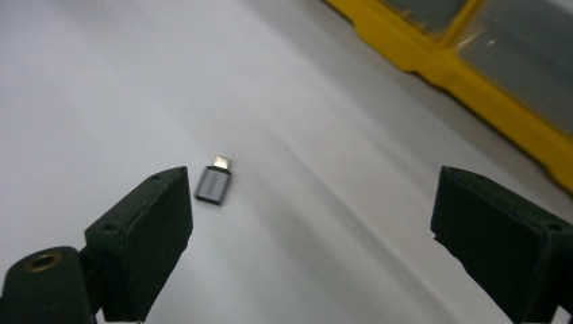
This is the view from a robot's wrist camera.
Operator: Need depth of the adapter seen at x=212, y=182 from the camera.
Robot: In this image, the depth of the adapter seen at x=212, y=182 is roughly 15.4 centimeters.
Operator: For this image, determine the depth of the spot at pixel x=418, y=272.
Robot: The spot at pixel x=418, y=272 is at a depth of 14.8 centimeters.
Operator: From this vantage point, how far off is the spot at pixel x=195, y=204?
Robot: In this image, the depth of the spot at pixel x=195, y=204 is roughly 15.1 centimeters.
